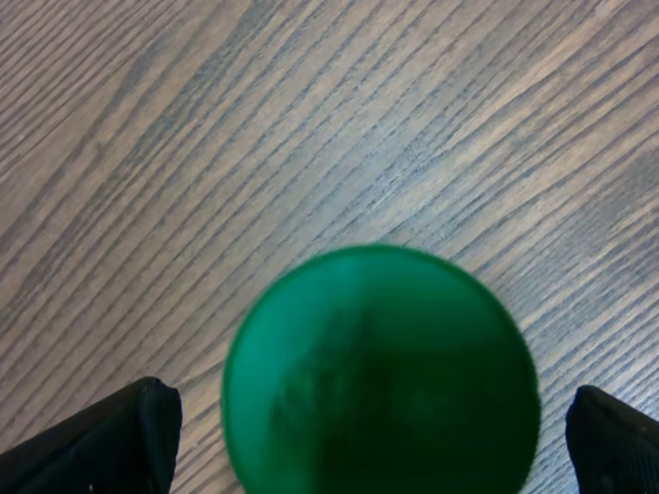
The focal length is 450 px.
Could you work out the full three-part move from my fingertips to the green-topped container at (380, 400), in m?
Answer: Right: 0.003 m; up: 0.005 m; back: 0.004 m
